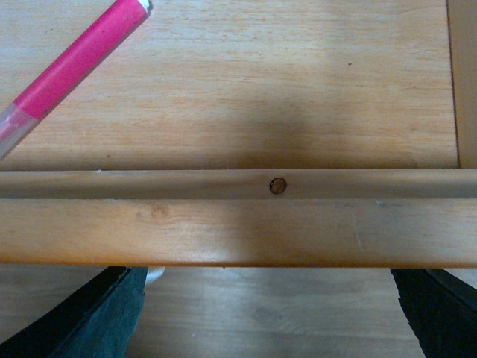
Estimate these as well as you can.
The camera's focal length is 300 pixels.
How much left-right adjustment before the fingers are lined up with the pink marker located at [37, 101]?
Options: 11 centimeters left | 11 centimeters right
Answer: 11 centimeters left
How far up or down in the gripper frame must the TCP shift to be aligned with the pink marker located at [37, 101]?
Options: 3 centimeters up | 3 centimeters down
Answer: 3 centimeters up
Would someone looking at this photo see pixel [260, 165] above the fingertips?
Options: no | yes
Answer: yes
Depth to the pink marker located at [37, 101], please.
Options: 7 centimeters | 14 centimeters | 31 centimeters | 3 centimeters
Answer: 14 centimeters
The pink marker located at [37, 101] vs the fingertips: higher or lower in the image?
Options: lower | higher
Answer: higher
